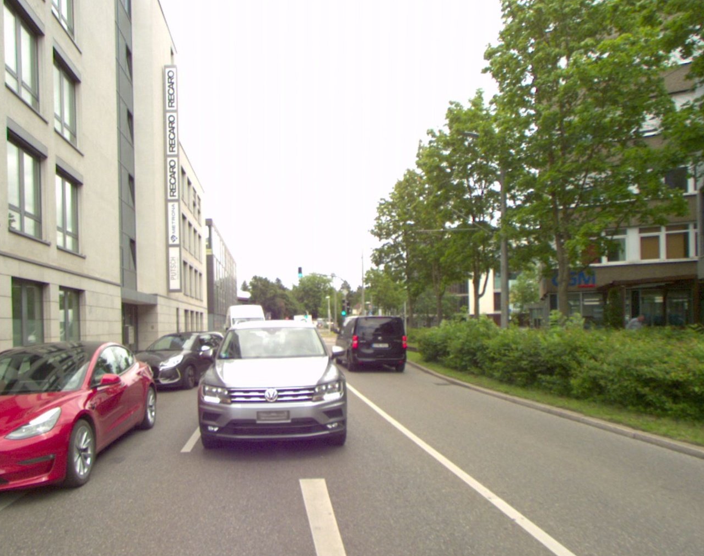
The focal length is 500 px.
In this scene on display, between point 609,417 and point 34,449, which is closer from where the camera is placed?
point 34,449

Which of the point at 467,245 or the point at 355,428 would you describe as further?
the point at 467,245

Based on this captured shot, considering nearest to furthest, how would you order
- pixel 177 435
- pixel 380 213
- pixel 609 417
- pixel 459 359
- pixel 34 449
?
1. pixel 34 449
2. pixel 177 435
3. pixel 609 417
4. pixel 459 359
5. pixel 380 213

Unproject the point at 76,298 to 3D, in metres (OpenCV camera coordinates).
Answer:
(-9.11, 0.63, 15.26)

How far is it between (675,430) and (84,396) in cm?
780

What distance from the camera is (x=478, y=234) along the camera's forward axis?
25866 millimetres

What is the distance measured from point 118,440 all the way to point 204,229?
41952mm

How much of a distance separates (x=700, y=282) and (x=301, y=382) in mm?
25852

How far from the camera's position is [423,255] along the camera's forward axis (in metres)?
36.0

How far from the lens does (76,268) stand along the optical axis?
14679 mm

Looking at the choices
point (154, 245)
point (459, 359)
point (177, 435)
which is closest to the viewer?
point (177, 435)

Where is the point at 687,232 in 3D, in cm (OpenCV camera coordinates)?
(1648, -210, 2894)

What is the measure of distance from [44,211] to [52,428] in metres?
10.8

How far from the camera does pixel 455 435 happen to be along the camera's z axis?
7724 millimetres

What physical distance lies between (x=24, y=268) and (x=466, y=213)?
2279cm

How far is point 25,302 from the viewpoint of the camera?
460 inches

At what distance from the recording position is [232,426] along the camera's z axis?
17.4 feet

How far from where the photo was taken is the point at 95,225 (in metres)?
16.6

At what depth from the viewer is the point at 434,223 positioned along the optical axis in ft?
112

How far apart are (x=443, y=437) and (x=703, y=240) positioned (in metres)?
20.6

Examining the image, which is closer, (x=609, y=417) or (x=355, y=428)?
(x=355, y=428)

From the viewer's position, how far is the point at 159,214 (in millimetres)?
26935

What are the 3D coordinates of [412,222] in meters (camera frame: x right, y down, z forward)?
(3.92, -3.92, 38.09)
